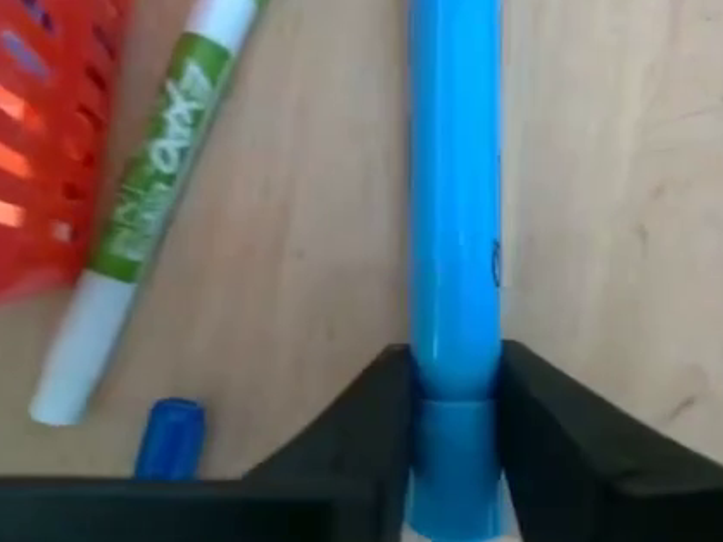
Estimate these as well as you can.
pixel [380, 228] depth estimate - 10.8 centimetres
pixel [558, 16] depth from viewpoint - 11.1 centimetres
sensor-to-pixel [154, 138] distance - 10.3 centimetres
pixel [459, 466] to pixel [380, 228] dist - 4.6 centimetres
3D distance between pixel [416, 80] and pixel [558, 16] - 3.8 centimetres
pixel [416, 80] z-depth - 9.7 centimetres
